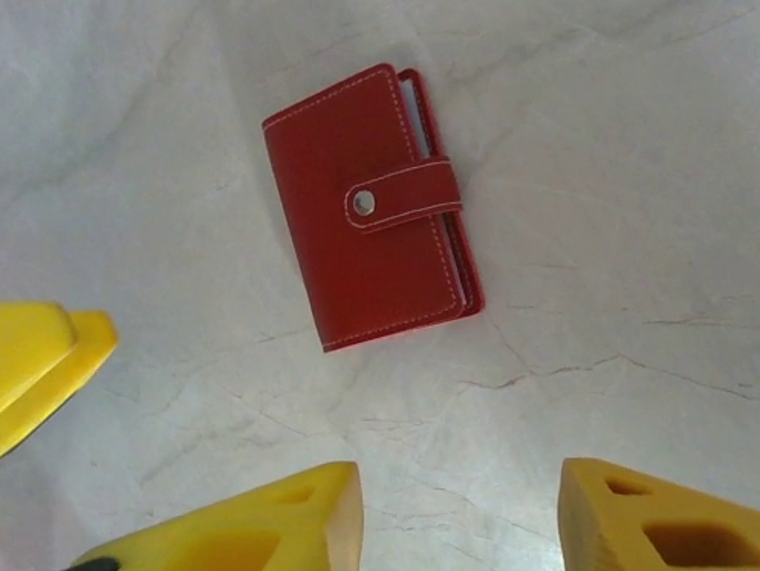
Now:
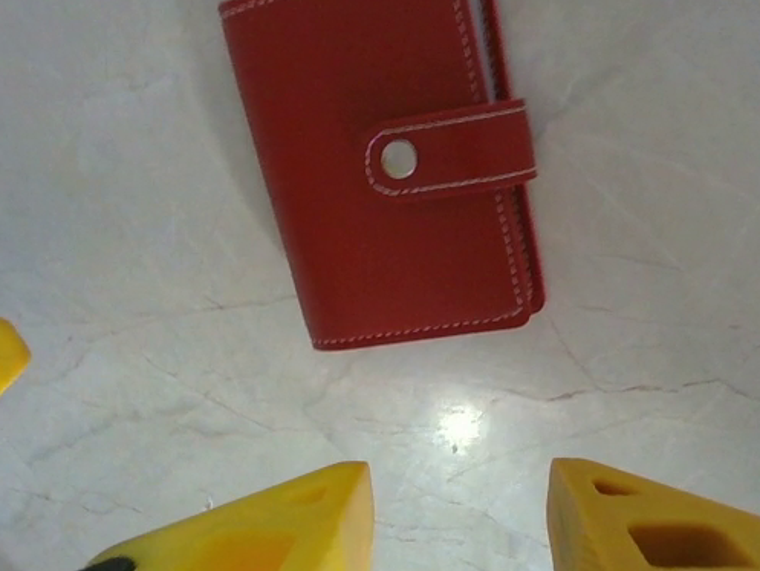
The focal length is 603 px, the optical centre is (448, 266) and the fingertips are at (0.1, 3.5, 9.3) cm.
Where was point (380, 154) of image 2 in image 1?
[352, 201]
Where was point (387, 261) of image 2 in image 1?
[365, 276]
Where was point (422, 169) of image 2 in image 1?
[379, 207]
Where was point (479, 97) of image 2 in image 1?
[414, 157]
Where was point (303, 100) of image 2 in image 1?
[308, 174]
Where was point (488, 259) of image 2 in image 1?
[430, 268]
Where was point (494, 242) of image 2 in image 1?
[433, 255]
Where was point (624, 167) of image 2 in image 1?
[525, 197]
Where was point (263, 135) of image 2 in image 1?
[287, 202]
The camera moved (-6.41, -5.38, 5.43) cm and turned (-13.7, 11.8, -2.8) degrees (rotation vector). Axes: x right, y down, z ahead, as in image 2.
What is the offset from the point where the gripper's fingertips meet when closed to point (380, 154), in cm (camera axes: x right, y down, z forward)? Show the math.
In image 1: (352, 201)
Lens distortion: small
With the camera's turn undone = (352, 201) rotated by (13.7, -11.8, 2.8) degrees = (215, 31)
Parallax in x = 215 - 380 = -165 px
Pixels from centre = 215 - 448 = -233 px
Depth = (focal length * move right - pixels from centre * move ahead) / parallax = (603 * (-6.41) - (-233) * 5.43) / (-165) = (-3865.23 - (-1265.19)) / (-165) = -2600.04 / (-165) = 15.8 cm
Right of the camera = (x - centre x) * depth / focal length = (380 - 448) * 15.8 / 603 = -1.8 cm
Down from the camera = (y - centre y) * depth / focal length = (154 - 266) * 15.8 / 603 = -2.9 cm
From the fingertips = (right, down, depth) - fingertips = (-1.8, -2.9, 15.8) - (0.1, 3.5, 9.3) = (-1.9, -6.4, 6.5) cm
Is that point where the fingertips would close? no
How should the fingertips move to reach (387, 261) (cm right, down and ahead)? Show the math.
In image 1: (365, 276)
Lens distortion: small
With the camera's turn undone = (365, 276) rotated by (13.7, -11.8, 2.8) degrees = (231, 118)
Parallax in x = 231 - 387 = -156 px
Pixels from centre = 231 - 448 = -217 px
Depth = (focal length * move right - pixels from centre * move ahead) / parallax = (603 * (-6.41) - (-217) * 5.43) / (-156) = (-3865.23 - (-1178.31)) / (-156) = -2686.92 / (-156) = 17.2 cm
Right of the camera = (x - centre x) * depth / focal length = (387 - 448) * 17.2 / 603 = -1.7 cm
Down from the camera = (y - centre y) * depth / focal length = (261 - 266) * 17.2 / 603 = -0.1 cm
From the fingertips = (right, down, depth) - fingertips = (-1.7, -0.1, 17.2) - (0.1, 3.5, 9.3) = (-1.8, -3.6, 7.9) cm
Is that point where the fingertips would close? no
